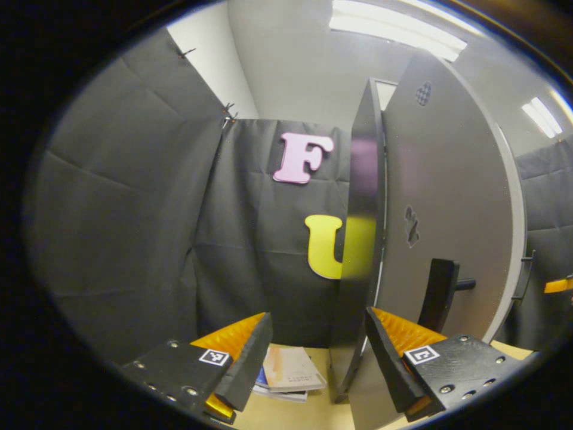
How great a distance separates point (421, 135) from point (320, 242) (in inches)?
27.48

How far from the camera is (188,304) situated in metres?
0.680

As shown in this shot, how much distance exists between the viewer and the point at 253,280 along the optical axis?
2.617ft

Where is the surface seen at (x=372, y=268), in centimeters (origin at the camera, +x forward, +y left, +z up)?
(29.9, -15.0, -10.8)

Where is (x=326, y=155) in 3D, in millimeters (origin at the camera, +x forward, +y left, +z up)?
(947, -206, 358)

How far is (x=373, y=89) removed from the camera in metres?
0.356

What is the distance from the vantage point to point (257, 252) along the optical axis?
0.832 m

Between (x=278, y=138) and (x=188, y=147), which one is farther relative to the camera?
(x=278, y=138)

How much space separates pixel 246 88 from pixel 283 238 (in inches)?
76.05

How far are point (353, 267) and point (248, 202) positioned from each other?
0.605m

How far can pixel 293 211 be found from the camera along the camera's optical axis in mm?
887

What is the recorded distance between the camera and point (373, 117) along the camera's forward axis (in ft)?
1.140

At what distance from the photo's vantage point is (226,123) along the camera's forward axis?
99.9 centimetres

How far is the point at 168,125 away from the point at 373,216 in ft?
2.668

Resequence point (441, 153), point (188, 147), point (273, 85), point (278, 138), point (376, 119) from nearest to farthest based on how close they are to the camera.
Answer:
point (441, 153), point (376, 119), point (188, 147), point (278, 138), point (273, 85)

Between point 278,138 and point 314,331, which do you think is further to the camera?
point 278,138

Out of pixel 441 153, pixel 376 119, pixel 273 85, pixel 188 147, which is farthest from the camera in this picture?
pixel 273 85

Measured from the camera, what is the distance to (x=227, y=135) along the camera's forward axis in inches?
38.24

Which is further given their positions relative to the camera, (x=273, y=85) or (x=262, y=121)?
(x=273, y=85)

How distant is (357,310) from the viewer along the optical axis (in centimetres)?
33.5

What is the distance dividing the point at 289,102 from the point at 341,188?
5.981 ft

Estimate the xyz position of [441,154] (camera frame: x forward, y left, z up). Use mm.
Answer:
(157, -178, 83)

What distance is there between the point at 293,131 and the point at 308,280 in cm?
89.4
